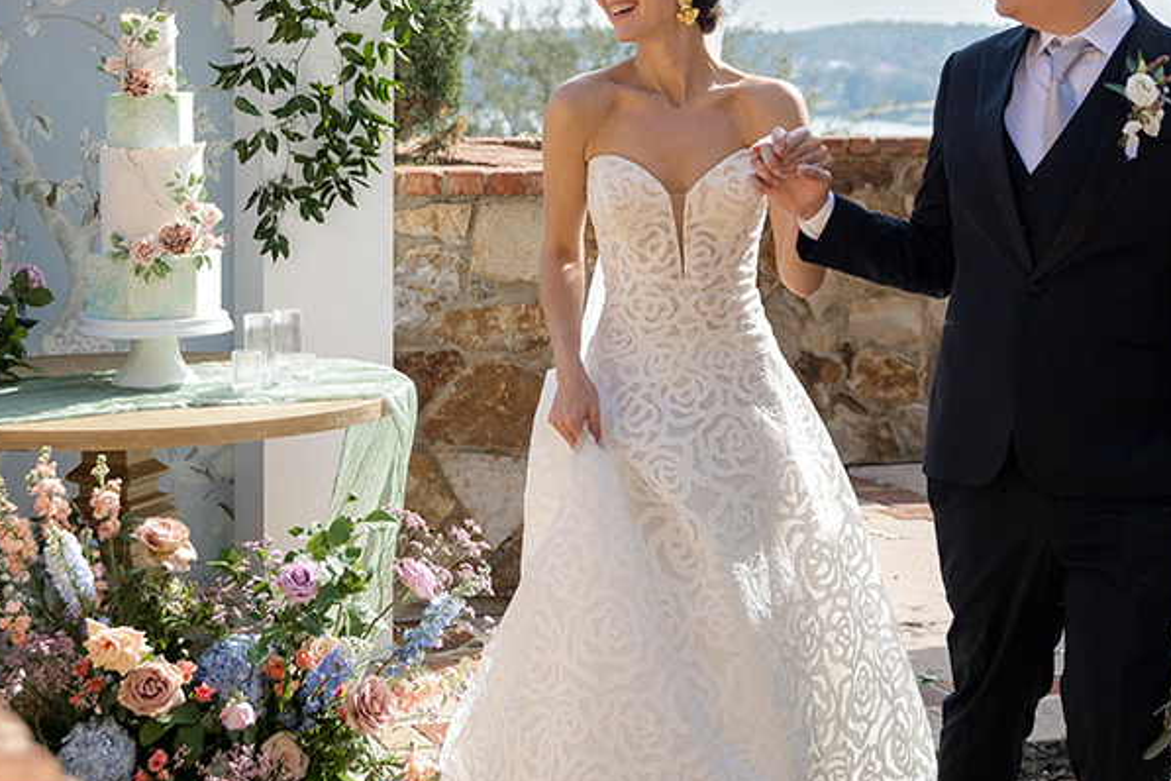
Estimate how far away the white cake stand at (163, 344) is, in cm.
556.6
